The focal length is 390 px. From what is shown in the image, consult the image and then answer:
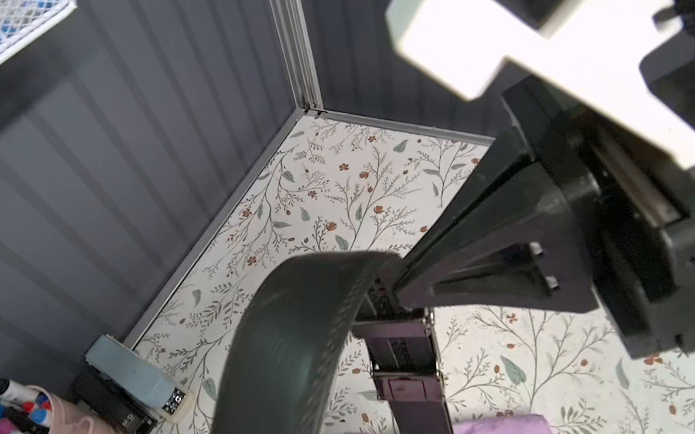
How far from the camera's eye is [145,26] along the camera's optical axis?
0.482m

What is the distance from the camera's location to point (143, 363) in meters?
0.413

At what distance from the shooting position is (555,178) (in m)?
0.135

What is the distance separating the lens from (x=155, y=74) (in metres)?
0.507

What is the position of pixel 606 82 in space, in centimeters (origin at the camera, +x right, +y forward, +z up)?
(6.7, 11.1, 3.2)

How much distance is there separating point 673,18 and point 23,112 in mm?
488

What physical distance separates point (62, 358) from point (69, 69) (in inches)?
12.59

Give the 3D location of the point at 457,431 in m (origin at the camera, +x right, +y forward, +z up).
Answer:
(0.107, 0.372, -0.199)

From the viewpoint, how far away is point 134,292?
532mm

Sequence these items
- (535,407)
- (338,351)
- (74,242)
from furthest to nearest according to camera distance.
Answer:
(74,242) > (535,407) > (338,351)

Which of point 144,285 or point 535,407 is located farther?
point 144,285

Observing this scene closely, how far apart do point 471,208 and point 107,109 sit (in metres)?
0.458

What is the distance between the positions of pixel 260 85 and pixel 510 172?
61.7 centimetres

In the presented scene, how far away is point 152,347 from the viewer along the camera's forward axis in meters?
0.491

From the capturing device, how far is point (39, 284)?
0.411 m

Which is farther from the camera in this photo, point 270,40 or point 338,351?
point 270,40

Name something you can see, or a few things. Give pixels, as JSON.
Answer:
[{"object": "belt", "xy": [280, 373]}]

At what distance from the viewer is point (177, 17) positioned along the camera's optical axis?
1.716 ft
